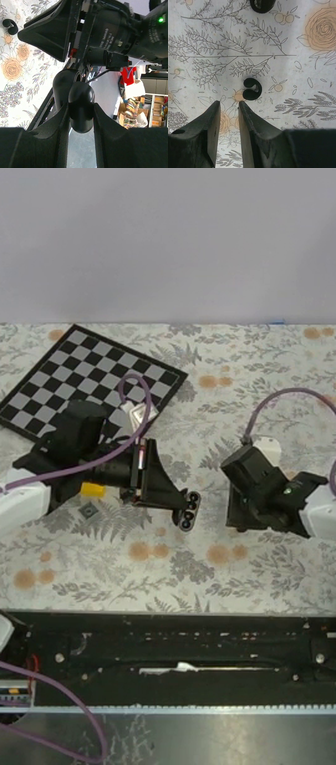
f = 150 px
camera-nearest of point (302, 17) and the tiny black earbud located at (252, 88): Point (302, 17).
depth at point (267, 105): 7.6 inches.
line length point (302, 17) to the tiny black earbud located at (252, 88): 3.7 inches.
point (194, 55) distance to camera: 7.2 inches.
